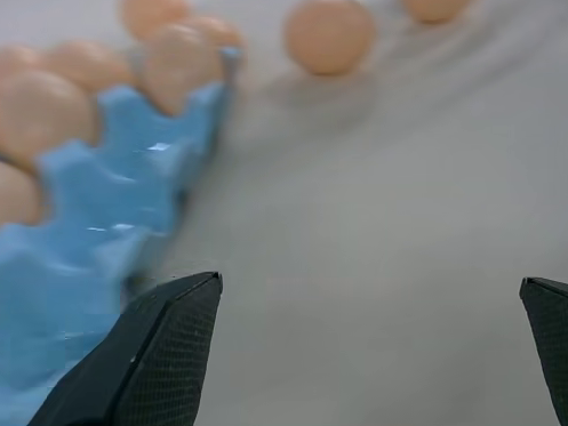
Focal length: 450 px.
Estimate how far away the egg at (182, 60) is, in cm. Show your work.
Physical size ≈ 4.0 cm
Endpoints: (144, 91), (208, 41)
Size in the image = √((208 - 144)² + (91 - 41)²) = 81 px
Distance from the camera = focal length · physical size / size in the image = 450 · 4.0 / 81 = 22.2 cm
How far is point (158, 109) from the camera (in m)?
0.219
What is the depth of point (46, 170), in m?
0.175
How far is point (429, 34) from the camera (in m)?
0.277
